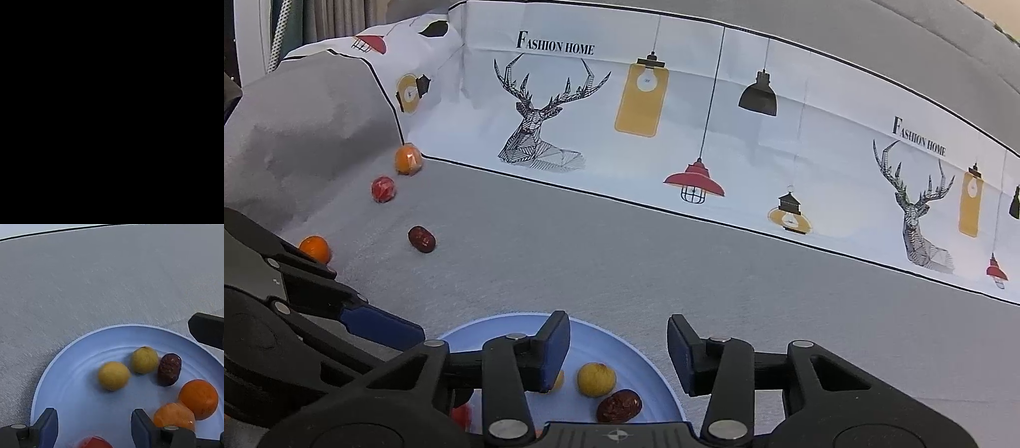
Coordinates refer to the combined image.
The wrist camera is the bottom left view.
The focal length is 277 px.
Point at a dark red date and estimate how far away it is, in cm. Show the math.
Position in the image: (169, 369)
Edge pixels: (165, 386), (172, 353)
Size in pixels = sqrt((172 - 165)^2 + (386 - 353)^2) = 34 px
Actual size ≈ 3.4 cm
Depth = focal length * actual size / size in pixels = 277 * 3.4 / 34 = 27.7 cm
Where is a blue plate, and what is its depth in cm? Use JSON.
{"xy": [45, 397], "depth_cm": 22.0}
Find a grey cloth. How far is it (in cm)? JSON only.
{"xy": [67, 293], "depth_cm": 31.9}
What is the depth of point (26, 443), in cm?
10.2
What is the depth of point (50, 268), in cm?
34.0
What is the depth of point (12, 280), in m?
0.319
